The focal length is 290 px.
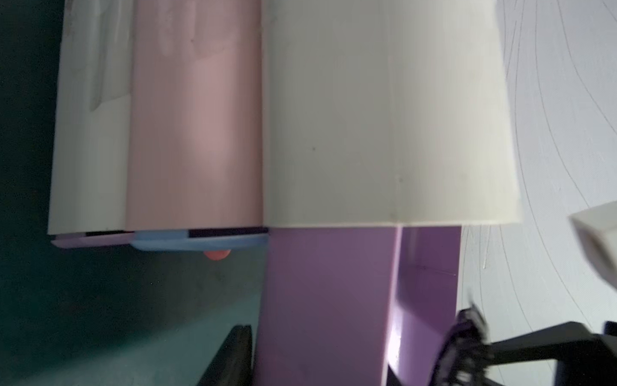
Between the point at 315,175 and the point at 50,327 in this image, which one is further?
the point at 50,327

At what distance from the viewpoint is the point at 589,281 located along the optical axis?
56.1cm

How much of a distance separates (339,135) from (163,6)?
6.7cm

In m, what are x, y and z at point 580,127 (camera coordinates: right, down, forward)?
(0.532, -0.122, 0.572)

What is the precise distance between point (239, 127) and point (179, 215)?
0.029 meters

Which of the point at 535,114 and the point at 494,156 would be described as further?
the point at 535,114

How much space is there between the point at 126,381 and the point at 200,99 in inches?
7.80

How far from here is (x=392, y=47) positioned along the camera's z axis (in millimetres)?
61

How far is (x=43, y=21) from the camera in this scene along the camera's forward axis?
16.3 cm

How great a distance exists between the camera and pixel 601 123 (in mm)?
558

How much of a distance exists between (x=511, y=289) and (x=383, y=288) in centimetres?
71.9

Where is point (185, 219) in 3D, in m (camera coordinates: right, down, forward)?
(-0.035, 0.007, 0.080)

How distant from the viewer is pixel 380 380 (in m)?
0.062

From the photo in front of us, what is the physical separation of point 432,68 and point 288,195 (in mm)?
40

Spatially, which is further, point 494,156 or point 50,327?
point 50,327

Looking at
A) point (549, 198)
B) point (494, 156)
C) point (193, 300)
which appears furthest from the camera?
point (549, 198)

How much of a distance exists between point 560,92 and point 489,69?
723 millimetres

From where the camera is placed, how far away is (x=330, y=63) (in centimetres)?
6.4

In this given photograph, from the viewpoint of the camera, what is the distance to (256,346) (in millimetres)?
74

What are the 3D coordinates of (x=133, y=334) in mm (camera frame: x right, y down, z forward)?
(-119, 89, 194)

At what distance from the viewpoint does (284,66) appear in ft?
0.226

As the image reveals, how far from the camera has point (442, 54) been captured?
61 millimetres

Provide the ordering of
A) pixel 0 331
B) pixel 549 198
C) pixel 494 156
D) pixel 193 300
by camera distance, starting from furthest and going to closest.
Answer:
1. pixel 549 198
2. pixel 193 300
3. pixel 0 331
4. pixel 494 156
